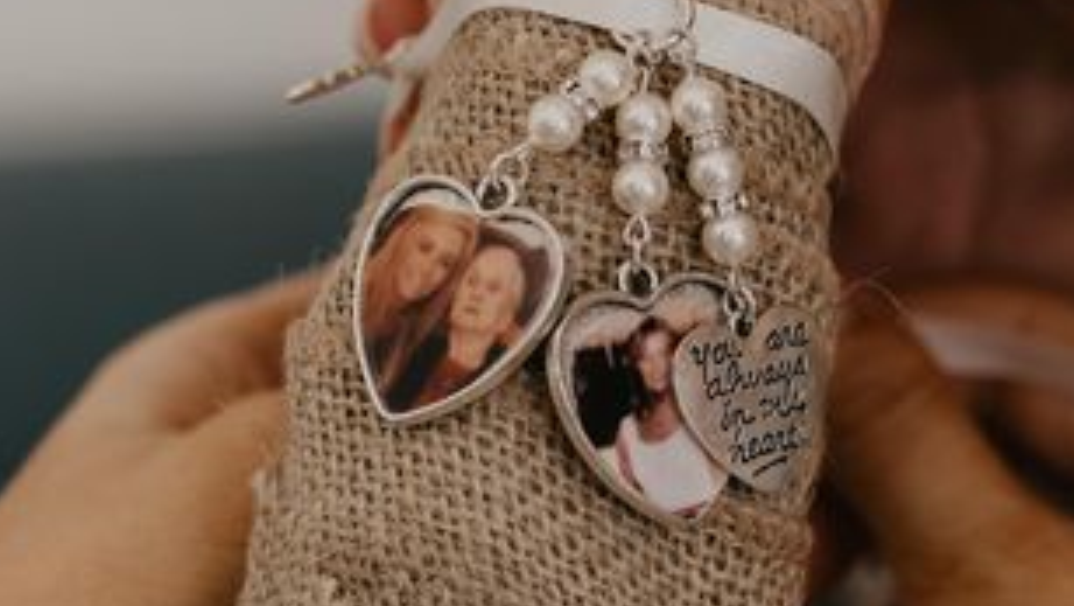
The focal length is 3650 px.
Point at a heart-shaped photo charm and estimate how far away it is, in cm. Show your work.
Pixel: (449, 295)
Endpoints: (386, 418), (505, 204)
Size in pixels = √((505 - 386)² + (418 - 204)²) = 245 px
Actual size ≈ 2.3 cm
Depth = focal length × actual size / size in pixels = 3650 × 2.3 / 245 = 34.3 cm
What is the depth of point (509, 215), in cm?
34.8
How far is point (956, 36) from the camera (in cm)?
45.0
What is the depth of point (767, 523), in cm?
36.0
